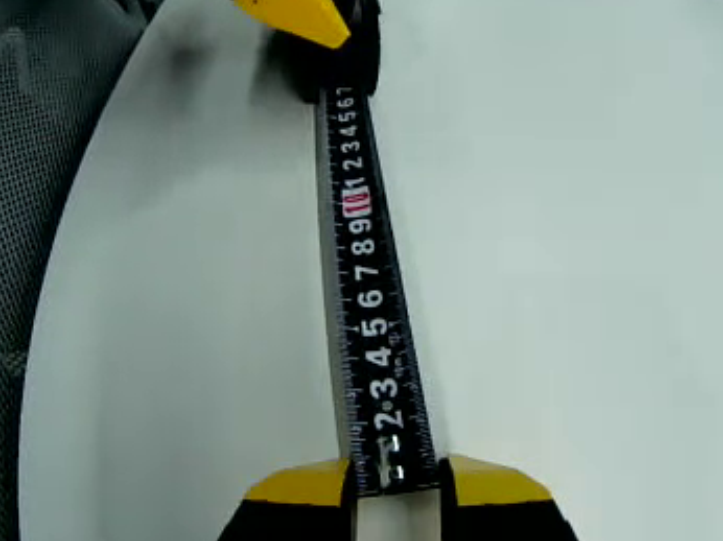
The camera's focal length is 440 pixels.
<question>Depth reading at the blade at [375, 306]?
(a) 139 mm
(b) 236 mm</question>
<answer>(a)</answer>
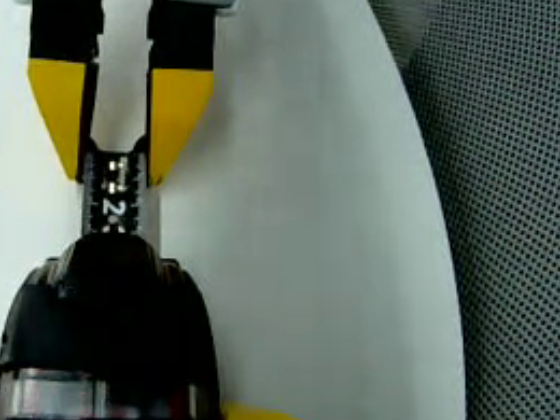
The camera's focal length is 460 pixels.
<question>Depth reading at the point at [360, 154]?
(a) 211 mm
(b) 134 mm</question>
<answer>(a)</answer>
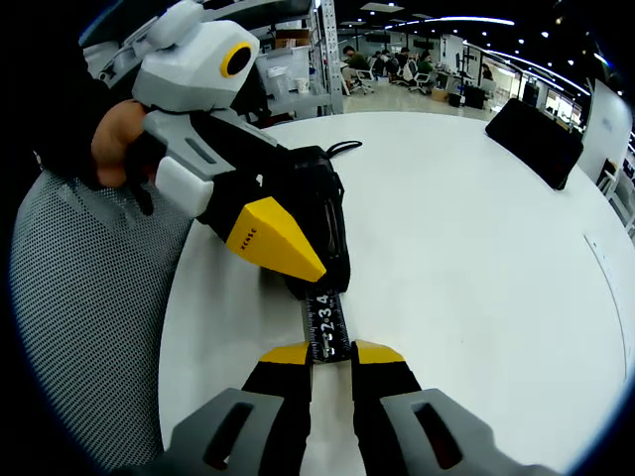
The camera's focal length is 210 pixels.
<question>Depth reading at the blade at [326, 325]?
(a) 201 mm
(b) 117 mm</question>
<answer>(b)</answer>
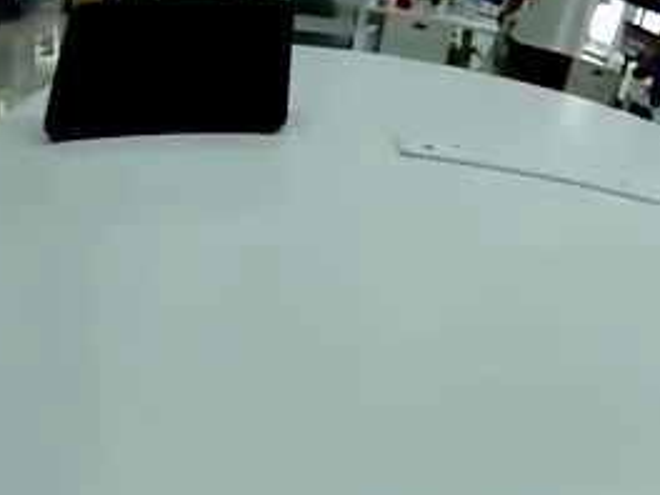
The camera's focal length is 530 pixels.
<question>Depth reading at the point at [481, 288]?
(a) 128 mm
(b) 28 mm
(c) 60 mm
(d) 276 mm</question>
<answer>(d)</answer>
